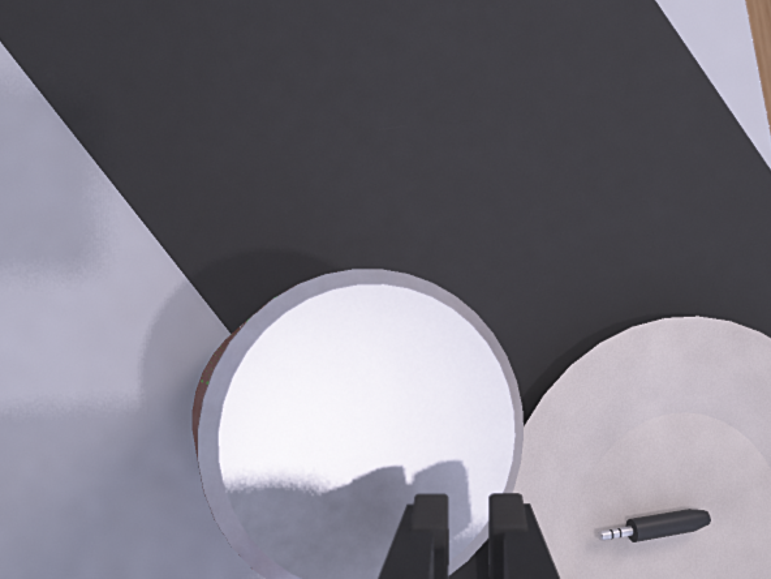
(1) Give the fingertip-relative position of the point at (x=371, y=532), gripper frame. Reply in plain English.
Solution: 0.8 in left, 0.3 in down and 0.6 in forward to reach the point at (x=371, y=532).
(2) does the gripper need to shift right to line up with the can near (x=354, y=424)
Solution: No.
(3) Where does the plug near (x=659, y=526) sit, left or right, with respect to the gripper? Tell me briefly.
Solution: From what I can see, right.
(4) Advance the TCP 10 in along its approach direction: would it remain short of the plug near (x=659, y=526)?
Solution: No.
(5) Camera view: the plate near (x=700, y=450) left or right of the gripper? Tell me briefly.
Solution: Confirmed: right.
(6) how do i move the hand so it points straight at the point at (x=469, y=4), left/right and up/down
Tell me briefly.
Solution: You'd go 0.0 in right and 5.2 in up.
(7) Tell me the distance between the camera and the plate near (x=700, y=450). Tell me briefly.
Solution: Depth: 12.8 in.
